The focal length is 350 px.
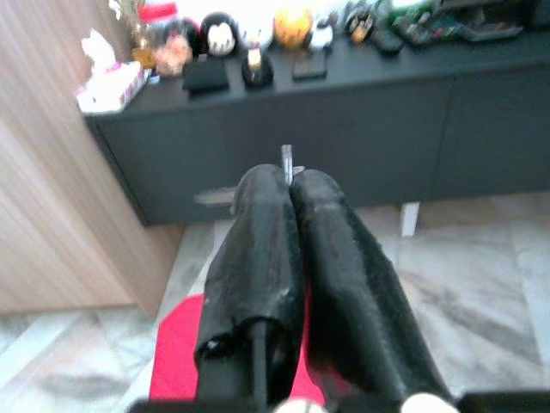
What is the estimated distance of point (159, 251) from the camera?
107.6cm

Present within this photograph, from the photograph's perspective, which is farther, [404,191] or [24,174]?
[404,191]

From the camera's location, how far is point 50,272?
0.88m

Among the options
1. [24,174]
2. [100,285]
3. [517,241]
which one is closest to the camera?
[24,174]

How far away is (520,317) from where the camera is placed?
2.847 ft

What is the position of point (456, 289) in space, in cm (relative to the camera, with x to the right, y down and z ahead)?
(50.5, 24.2, 94.7)

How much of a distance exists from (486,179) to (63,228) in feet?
3.34

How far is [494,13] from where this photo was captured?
2.804 feet

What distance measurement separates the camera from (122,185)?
0.90m

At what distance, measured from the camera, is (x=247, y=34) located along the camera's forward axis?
0.94m

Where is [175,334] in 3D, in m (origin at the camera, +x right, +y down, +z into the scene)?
(-0.130, 0.176, 0.460)

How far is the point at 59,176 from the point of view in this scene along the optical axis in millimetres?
708

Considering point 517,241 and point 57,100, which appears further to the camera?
point 517,241

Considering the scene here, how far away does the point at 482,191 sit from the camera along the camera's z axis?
887 millimetres

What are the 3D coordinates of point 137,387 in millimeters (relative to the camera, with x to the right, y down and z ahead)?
(-344, 472, 876)

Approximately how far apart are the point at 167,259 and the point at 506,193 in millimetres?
997

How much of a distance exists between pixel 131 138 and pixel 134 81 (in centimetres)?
14.7

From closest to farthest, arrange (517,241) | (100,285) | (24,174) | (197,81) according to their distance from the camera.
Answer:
(24,174) < (197,81) < (100,285) < (517,241)

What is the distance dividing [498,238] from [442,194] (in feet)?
1.04

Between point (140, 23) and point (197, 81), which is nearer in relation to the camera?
point (197, 81)

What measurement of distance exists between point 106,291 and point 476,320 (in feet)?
3.18

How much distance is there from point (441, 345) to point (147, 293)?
31.17 inches

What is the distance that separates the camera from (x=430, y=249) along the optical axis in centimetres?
106.2
